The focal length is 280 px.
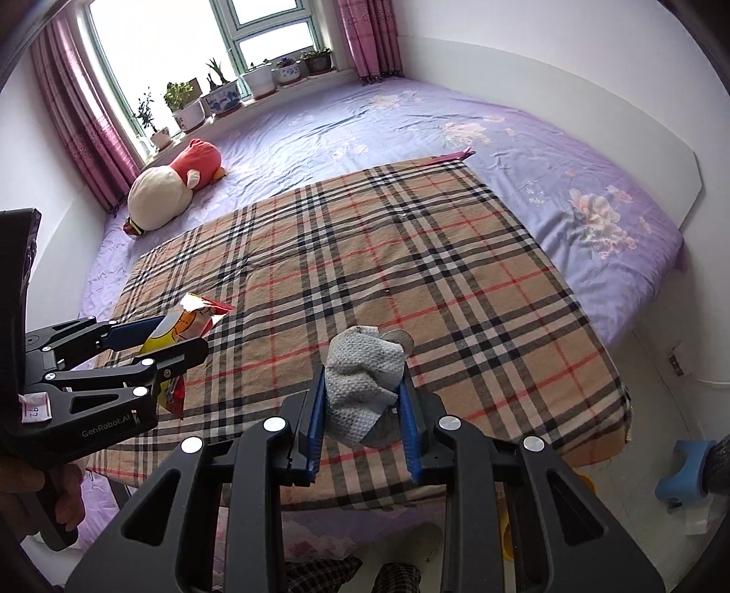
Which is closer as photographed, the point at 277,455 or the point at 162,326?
the point at 277,455

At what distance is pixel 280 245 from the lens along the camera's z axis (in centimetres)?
29.9

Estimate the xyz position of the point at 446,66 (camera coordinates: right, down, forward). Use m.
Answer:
(0.446, -1.260, 1.073)

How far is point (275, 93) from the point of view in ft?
4.33

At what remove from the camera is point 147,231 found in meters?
0.94

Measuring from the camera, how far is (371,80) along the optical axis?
1.38 meters

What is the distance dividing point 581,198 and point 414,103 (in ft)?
3.13

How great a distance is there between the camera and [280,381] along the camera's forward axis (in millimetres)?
196

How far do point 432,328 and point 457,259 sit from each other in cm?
7.3

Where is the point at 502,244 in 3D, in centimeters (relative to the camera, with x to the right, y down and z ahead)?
(12.7, -5.1, 23.3)

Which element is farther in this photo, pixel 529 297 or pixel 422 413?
pixel 529 297

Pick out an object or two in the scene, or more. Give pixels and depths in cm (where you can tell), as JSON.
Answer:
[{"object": "purple-sheeted bed", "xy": [411, 119], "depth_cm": 103.7}, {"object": "potted plants", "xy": [219, 96], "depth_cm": 114.1}, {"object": "crumpled grey paper towel", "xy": [363, 388], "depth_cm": 9.9}, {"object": "blue stool", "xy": [680, 475]}, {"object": "plush toy", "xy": [174, 187], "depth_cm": 87.4}]

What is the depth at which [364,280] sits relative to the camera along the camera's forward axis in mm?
241

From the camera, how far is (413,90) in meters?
1.25

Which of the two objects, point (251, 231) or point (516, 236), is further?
point (251, 231)

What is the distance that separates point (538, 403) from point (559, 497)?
0.390 ft

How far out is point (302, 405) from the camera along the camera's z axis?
90mm

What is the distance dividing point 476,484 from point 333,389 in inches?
2.50
